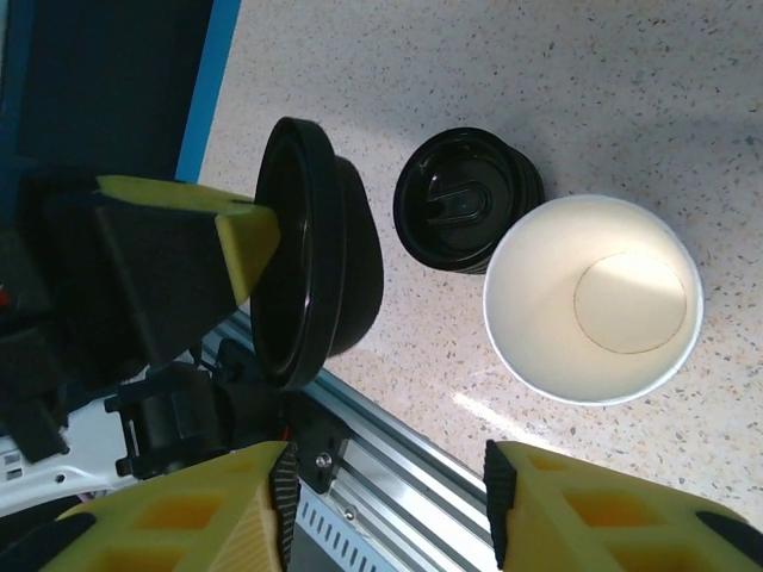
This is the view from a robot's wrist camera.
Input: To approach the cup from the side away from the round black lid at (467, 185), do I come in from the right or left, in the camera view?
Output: right
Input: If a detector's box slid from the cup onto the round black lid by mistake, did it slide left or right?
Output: left
